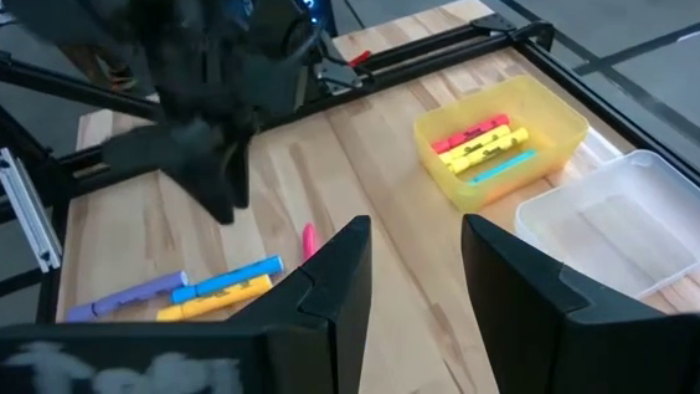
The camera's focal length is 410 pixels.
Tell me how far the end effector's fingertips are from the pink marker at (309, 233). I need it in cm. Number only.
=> 38.8
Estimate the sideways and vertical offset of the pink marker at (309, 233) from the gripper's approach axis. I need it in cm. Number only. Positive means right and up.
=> -10.1, -18.5
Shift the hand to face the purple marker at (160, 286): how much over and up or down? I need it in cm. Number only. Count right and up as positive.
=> -25.6, -21.9
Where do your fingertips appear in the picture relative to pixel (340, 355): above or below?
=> above
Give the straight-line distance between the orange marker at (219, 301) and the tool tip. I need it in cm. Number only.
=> 38.6
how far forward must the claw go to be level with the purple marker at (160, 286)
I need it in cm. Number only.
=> 26.8
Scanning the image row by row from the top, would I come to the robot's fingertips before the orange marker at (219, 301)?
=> yes
